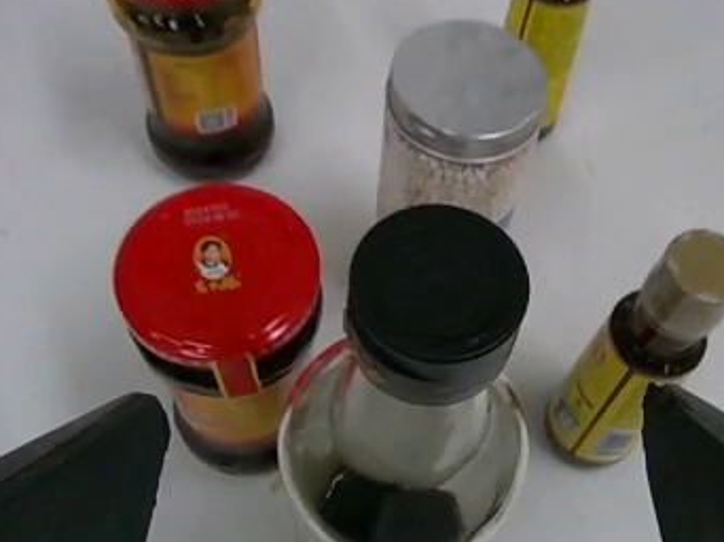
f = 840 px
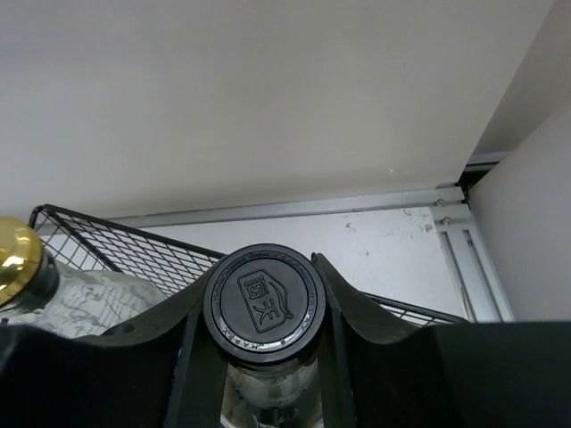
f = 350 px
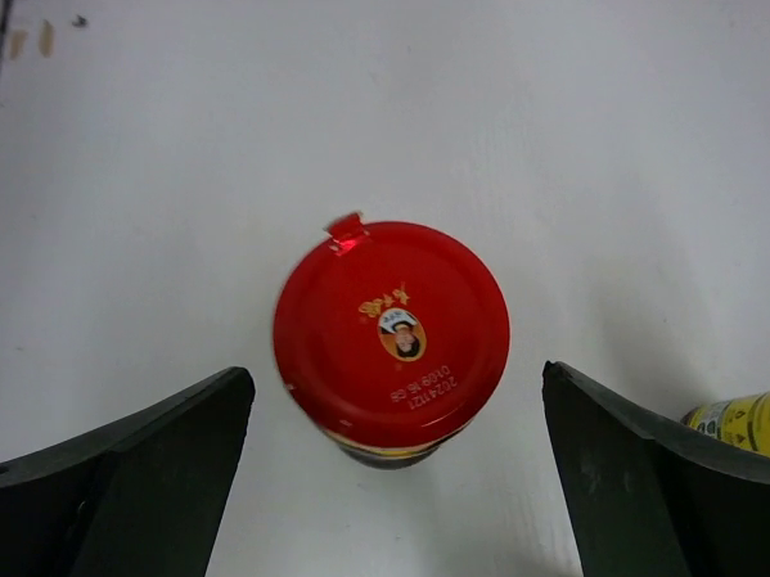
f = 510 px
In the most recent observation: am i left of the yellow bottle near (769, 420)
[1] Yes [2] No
1
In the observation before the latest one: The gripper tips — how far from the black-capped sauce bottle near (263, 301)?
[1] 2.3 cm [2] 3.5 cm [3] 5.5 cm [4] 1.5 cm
3
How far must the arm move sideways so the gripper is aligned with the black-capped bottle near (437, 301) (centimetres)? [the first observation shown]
Right 0.6 cm
